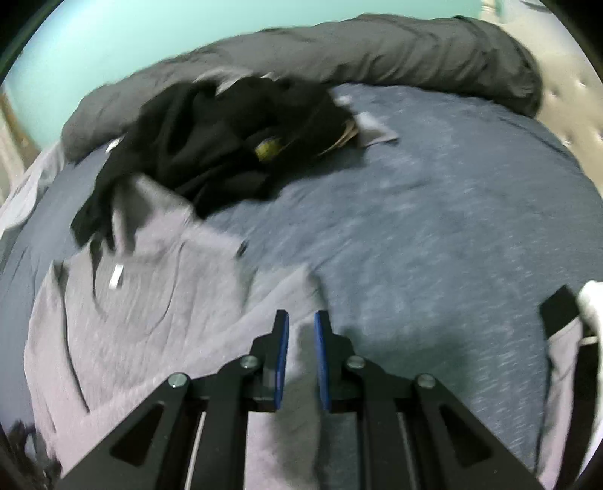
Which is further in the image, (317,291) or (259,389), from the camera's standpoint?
(317,291)

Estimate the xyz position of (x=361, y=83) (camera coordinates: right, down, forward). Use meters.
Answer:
(0.136, -0.403, 0.411)

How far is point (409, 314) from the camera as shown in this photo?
15.5 cm

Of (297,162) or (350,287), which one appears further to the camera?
(297,162)

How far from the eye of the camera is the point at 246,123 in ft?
0.67

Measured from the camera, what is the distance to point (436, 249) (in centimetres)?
18.0

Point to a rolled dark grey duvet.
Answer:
[377, 49]

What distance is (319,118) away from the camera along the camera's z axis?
0.20m

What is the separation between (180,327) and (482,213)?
0.31 meters

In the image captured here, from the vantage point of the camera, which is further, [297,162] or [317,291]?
[297,162]

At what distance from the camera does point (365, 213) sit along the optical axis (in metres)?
0.21

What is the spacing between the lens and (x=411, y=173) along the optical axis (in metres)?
0.24

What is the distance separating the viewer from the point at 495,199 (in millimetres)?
200

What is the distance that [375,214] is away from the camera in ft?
0.69

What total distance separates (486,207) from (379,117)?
0.762ft

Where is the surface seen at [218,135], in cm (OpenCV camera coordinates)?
(-8.1, -11.8, 19.3)

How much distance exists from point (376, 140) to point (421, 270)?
19.6 cm

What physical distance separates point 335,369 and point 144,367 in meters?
0.15
